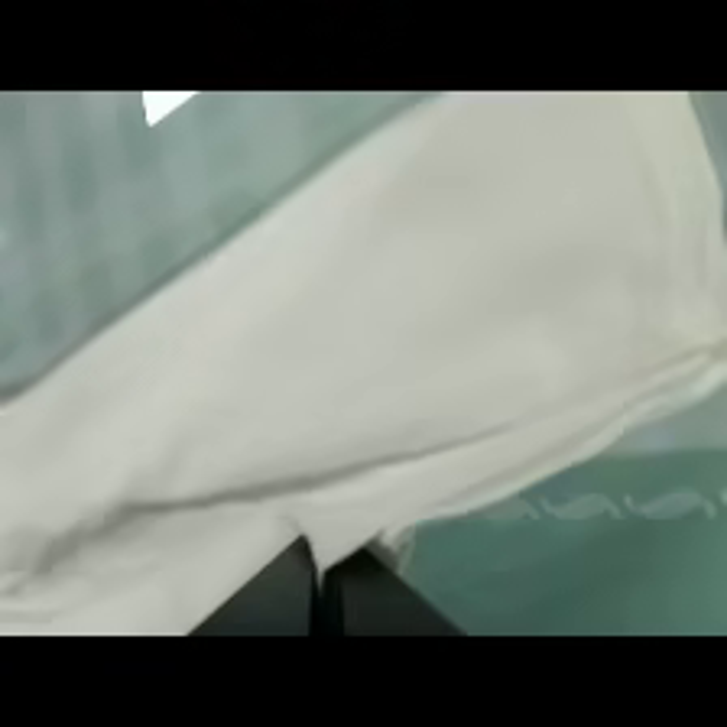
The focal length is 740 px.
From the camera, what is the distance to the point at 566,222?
0.299 metres

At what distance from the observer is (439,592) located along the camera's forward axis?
1.117ft

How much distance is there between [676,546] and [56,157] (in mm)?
468

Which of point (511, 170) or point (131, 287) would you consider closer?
point (511, 170)

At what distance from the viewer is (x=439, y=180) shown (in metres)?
0.329

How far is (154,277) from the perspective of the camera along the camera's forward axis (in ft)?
1.531

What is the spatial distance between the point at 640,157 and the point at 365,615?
21.9cm

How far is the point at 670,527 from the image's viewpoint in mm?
279

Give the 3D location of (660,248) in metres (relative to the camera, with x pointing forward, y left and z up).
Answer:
(0.277, -0.128, 0.058)

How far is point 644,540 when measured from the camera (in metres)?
0.285

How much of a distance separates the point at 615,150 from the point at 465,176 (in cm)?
6.3

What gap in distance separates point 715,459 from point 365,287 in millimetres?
166

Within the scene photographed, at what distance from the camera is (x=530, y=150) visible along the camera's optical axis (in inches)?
11.89

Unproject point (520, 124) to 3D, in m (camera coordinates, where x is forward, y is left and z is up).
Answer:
(0.303, -0.083, 0.114)

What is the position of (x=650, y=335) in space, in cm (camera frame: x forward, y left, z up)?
(28.2, -12.7, 2.6)

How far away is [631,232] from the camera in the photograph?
0.283 m

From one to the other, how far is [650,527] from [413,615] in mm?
180

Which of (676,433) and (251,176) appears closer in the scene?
(676,433)

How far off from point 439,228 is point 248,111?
0.473 feet

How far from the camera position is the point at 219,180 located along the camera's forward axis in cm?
42.8

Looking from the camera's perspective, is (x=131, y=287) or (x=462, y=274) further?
(x=131, y=287)
